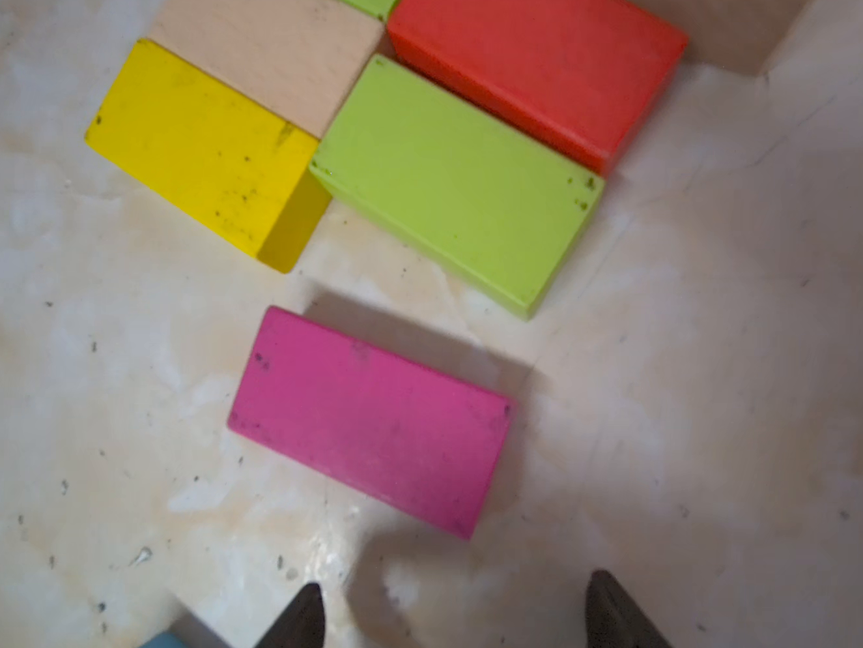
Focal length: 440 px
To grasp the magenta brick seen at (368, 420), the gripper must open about 3 cm.
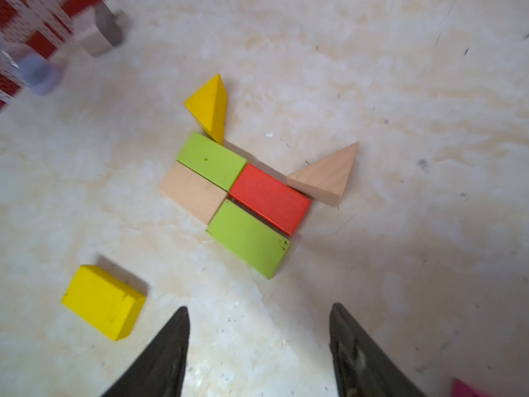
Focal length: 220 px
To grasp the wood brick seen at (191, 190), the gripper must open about 3 cm.
